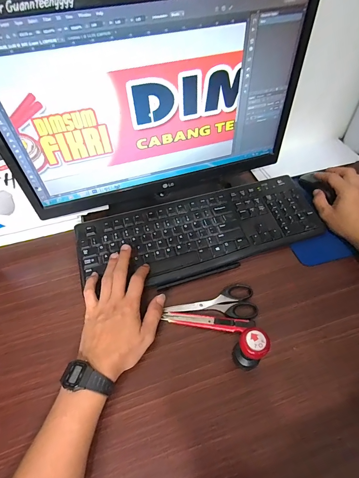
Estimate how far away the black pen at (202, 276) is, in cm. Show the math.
Edges: (157, 289), (240, 263)
Real size parallel to the image plane ≈ 14.7 cm
Size in pixels = √((240 − 157)² + (289 − 263)²) = 87 px
Focal length ≈ 270 px
Depth = focal length × real size ÷ size in pixels = 270 × 14.7 ÷ 87 = 45.6 cm
